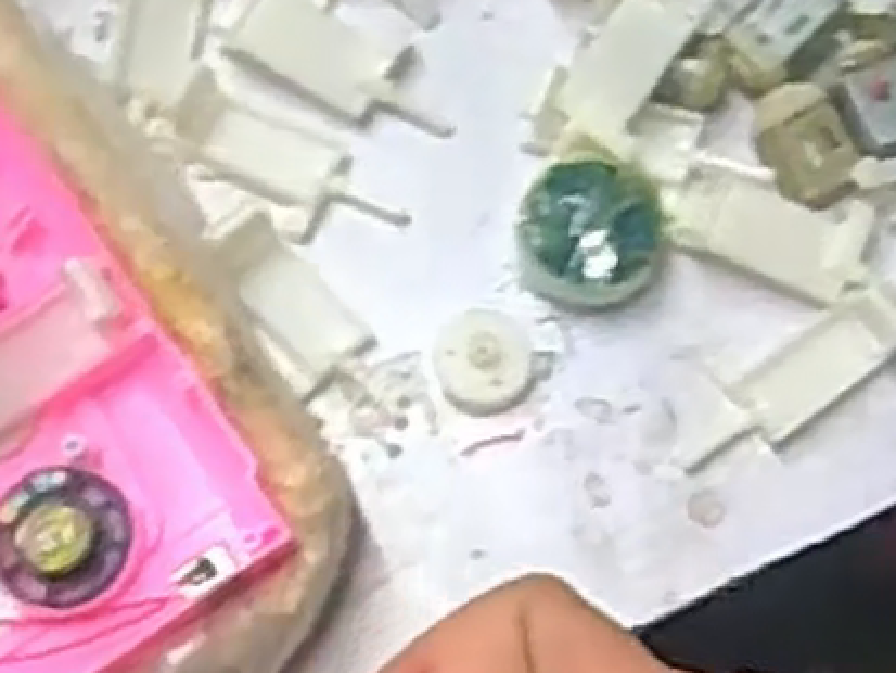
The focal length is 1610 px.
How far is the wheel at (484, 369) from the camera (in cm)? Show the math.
Opposite edges: (484, 308), (484, 417)
Real size ≈ 2.5 cm
Size in pixels = 417 − 308 = 109 px
Distance = focal length × real size ÷ size in pixels = 1610 × 2.5 ÷ 109 = 36.9 cm
